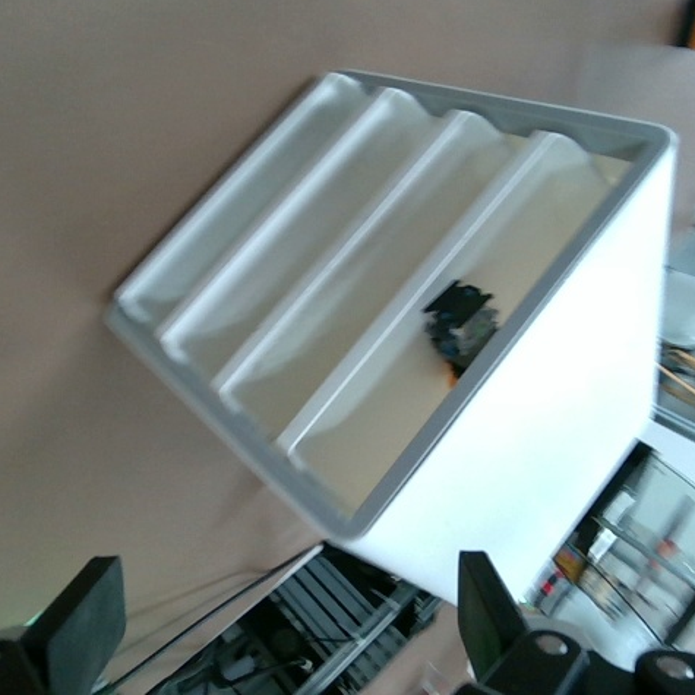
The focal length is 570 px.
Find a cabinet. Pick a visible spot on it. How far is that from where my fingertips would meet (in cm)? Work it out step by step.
Where the fingertips would meet: pixel (293, 564), depth ≈ 16.4 cm
Cabinet: pixel (559, 404), depth ≈ 35.2 cm
Ahead = object depth - fingertip depth = 35.2 - 16.4 = 18.8 cm
Right of the fingertips ≈ 15.4 cm
Down from the fingertips ≈ -2.8 cm
Straight-line distance = √(ahead² + right² + down²) = √(18.8² + 15.4² + (-2.8)²) = 24.5 cm
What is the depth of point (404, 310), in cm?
32.5
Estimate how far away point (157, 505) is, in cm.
56.8
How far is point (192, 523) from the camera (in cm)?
61.6
